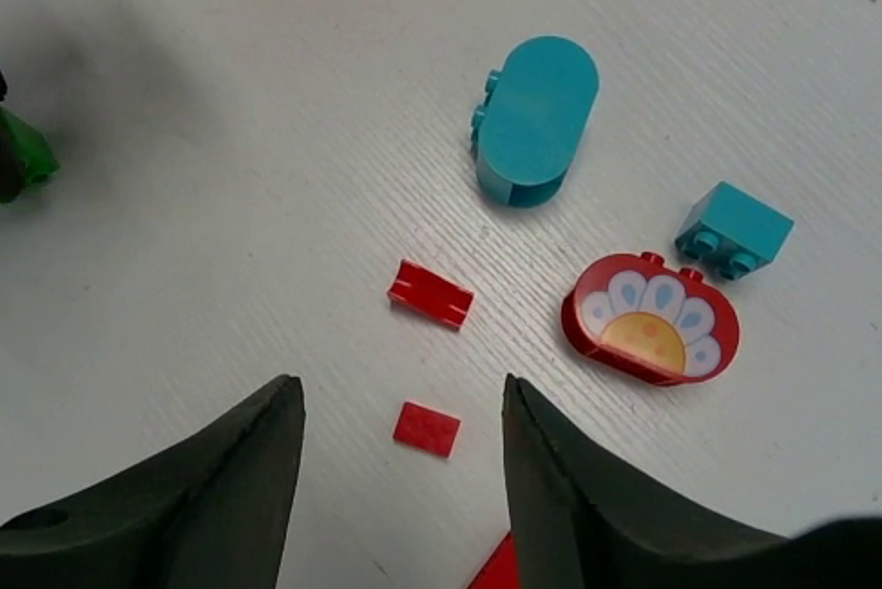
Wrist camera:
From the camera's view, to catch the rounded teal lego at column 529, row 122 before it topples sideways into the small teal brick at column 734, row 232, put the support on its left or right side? right
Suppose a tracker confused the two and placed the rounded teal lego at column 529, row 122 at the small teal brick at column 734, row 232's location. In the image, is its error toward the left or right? right
